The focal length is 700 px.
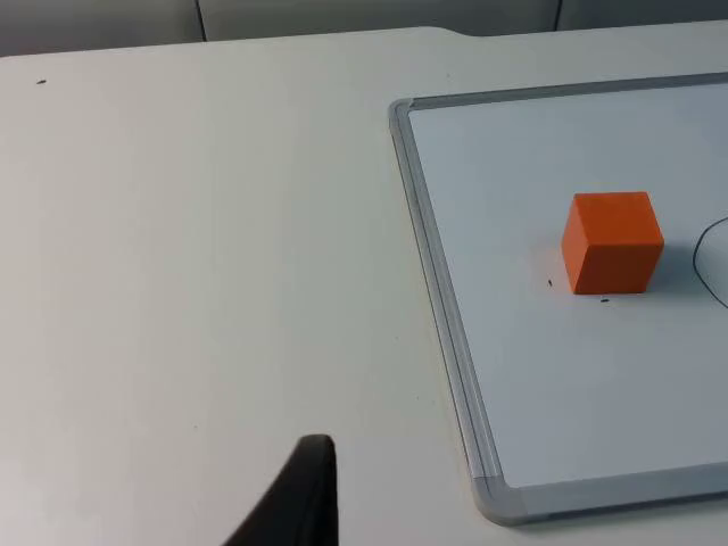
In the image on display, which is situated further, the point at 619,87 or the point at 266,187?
the point at 619,87

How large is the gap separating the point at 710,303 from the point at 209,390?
337 millimetres

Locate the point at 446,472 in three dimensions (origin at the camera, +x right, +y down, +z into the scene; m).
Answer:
(0.045, 0.108, 0.404)

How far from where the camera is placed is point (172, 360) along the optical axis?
18.07 inches

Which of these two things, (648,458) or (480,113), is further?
(480,113)

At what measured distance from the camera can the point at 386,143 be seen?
1.988ft

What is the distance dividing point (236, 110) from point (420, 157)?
0.182 metres

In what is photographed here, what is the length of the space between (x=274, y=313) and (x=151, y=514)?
15.2 cm

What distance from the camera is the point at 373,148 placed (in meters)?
0.601

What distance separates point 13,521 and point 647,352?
0.391 metres

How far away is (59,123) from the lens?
24.76 inches

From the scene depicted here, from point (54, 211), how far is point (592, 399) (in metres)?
0.424

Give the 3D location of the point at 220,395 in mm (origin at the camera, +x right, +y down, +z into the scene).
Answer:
(-93, 69, 441)

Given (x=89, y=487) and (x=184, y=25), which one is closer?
(x=89, y=487)

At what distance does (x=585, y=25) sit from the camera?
0.793 meters

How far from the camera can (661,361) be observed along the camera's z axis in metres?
0.446

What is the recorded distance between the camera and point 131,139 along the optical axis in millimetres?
613

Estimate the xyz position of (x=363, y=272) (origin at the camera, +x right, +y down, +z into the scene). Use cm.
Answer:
(-0.3, -1.0, 50.7)

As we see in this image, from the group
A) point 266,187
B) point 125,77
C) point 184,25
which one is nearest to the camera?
point 266,187

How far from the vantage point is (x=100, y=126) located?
0.625 m

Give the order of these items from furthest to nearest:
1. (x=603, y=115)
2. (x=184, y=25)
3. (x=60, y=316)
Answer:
(x=184, y=25) → (x=603, y=115) → (x=60, y=316)

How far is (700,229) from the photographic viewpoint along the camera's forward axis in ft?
1.704

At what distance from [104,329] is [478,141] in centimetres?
33.5
